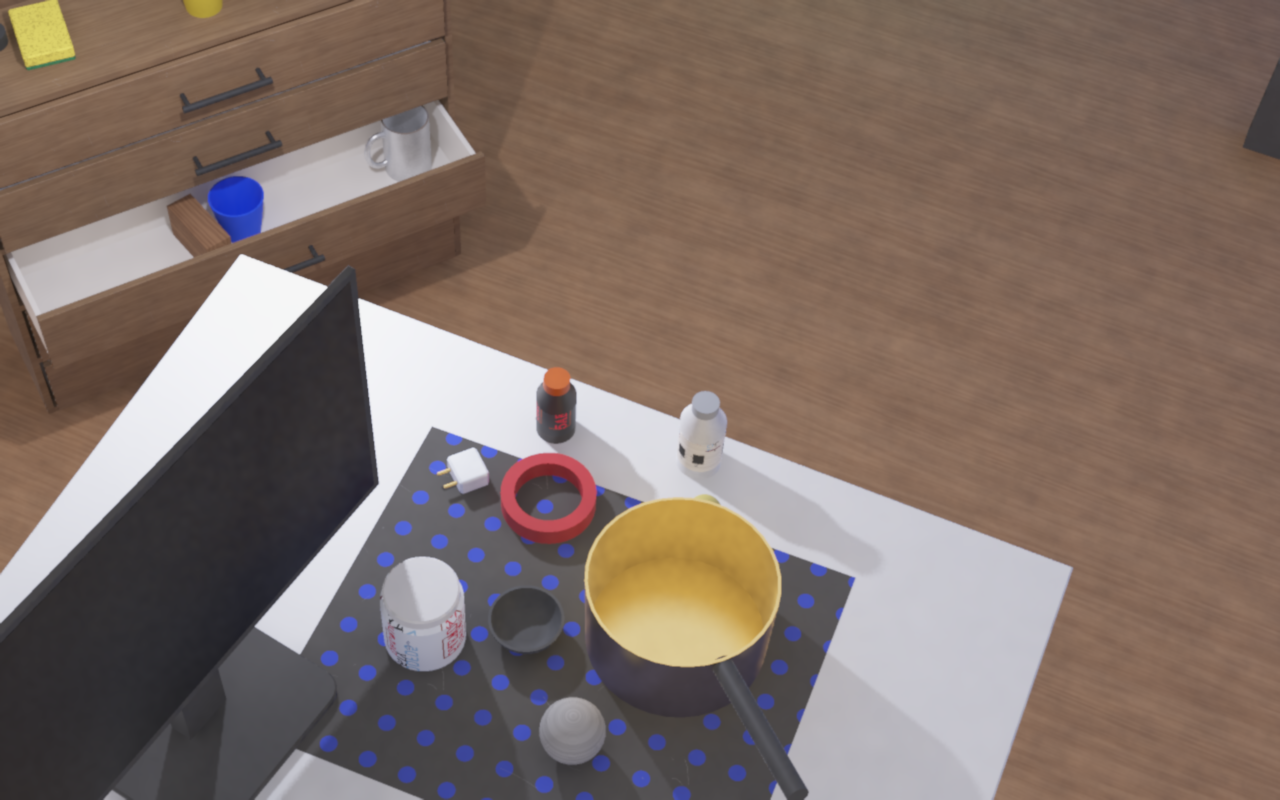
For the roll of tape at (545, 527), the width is 10 centimetres.
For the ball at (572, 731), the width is 6 centimetres.
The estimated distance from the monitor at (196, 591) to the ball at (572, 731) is 40 centimetres.
